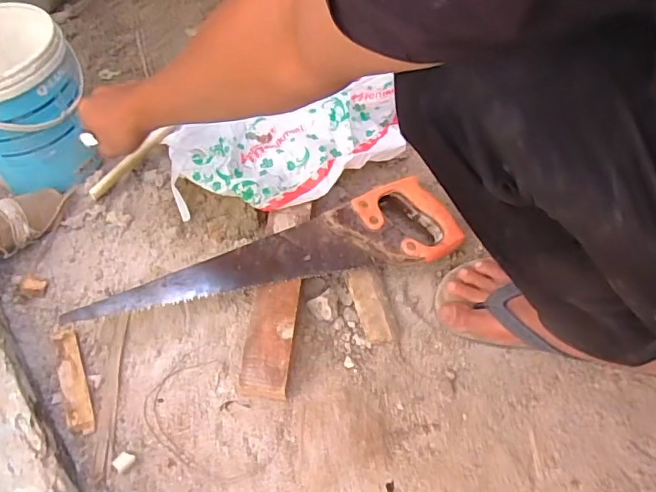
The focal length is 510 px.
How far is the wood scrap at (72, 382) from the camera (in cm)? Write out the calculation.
Edges: (63, 330), (84, 434)
Actual span: about 11.8 cm
Span in the image = sqrt((84 - 63)^2 + (434 - 330)^2) = 106 px
Depth = focal length * actual span / span in the image = 510 * 11.8 / 106 = 56.8 cm
